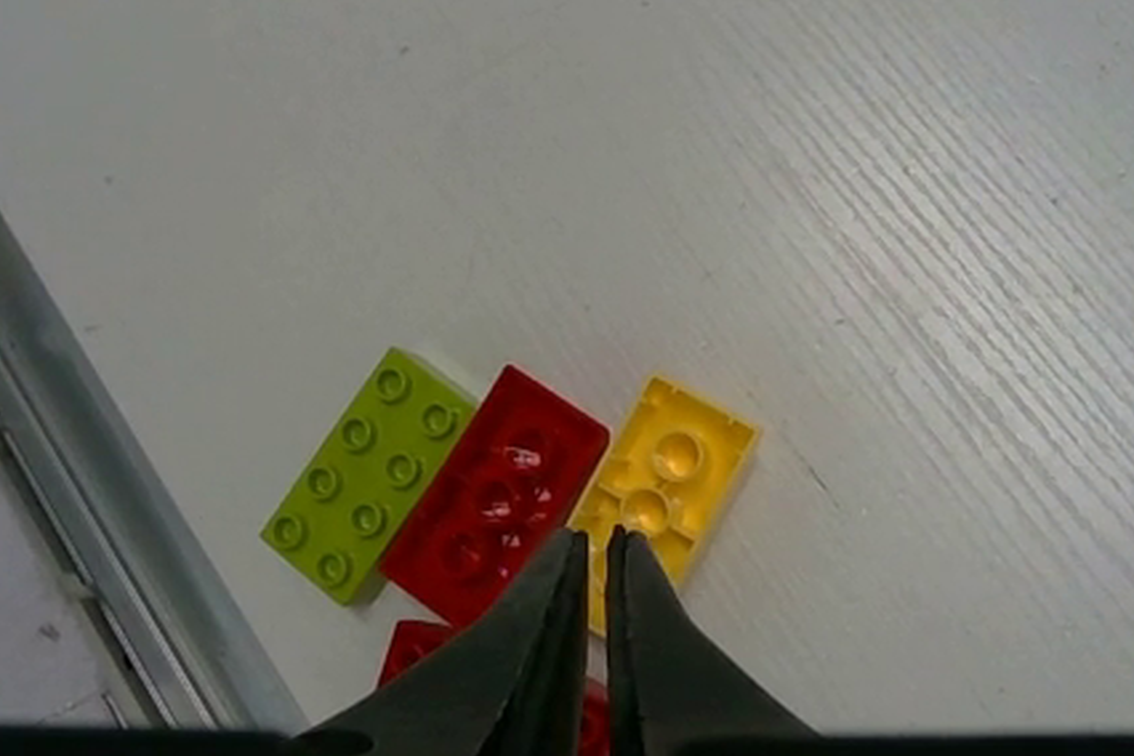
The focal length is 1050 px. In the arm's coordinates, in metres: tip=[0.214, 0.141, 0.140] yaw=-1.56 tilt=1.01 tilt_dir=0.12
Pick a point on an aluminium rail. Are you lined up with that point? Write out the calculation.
Aluminium rail: pixel (33, 400)
Where the gripper would land, going straight down: (707, 556)
Gap right in the picture: about -0.212 m
Gap up in the picture: about 0.047 m
Picture right, in the arm's axes = (cos(yaw), sin(yaw)) = (cos(-1.56), sin(-1.56)) = (0.011, -1.000)
Picture up, in the arm's axes = (-sin(yaw), cos(yaw)) = (1.000, 0.011)
Move = gap right * picture right + gap up * picture up = -0.212 * (0.011, -1.000) + 0.047 * (1.000, 0.011) = (0.045, 0.213) m
Goal = tip + move = (0.214, 0.141) + (0.045, 0.213) = (0.259, 0.354) m
Distance to move = sqrt(0.045^2 + 0.213^2) = 0.218 m
Lined up (within 0.02 m)? 0.218 >= 0.02, so no
